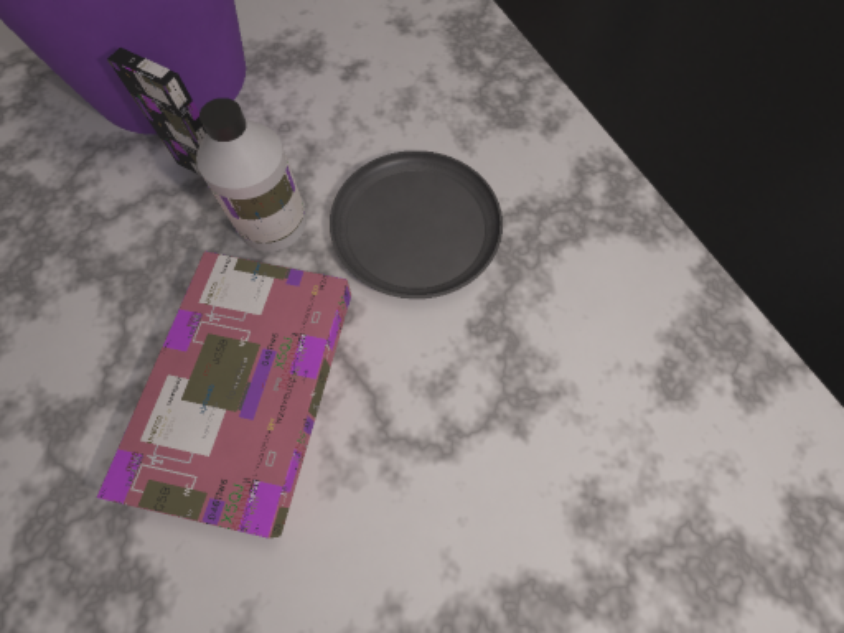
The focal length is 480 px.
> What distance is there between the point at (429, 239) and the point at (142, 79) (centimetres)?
27.2
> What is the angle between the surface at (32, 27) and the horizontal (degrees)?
84
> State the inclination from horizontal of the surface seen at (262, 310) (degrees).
0
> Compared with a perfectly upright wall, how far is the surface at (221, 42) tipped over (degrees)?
8
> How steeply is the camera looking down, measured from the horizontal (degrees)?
68
